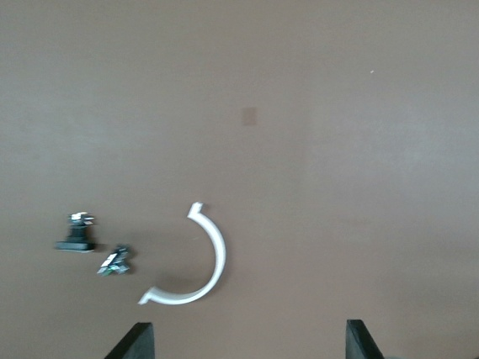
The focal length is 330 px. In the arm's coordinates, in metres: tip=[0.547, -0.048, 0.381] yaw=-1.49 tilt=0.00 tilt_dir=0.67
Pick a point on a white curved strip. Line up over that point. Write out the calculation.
White curved strip: at (156, 294)
Spot straight below the gripper: (266, 222)
Gap right in the picture: about -0.189 m
Gap up in the picture: about -0.119 m
Picture right, in the arm's axes = (cos(yaw), sin(yaw)) = (cos(-1.49), sin(-1.49)) = (0.081, -0.997)
Picture up, in the arm's axes = (-sin(yaw), cos(yaw)) = (0.997, 0.081)
Move = gap right * picture right + gap up * picture up = -0.189 * (0.081, -0.997) + (-0.119) * (0.997, 0.081) = (-0.134, 0.179) m
Target = tip + move = (0.547, -0.048) + (-0.134, 0.179) = (0.413, 0.131) m
Distance to move = sqrt((-0.134)^2 + 0.179^2) = 0.224 m
Lined up before the move (within 0.02 m)? 0.224 >= 0.02, so no
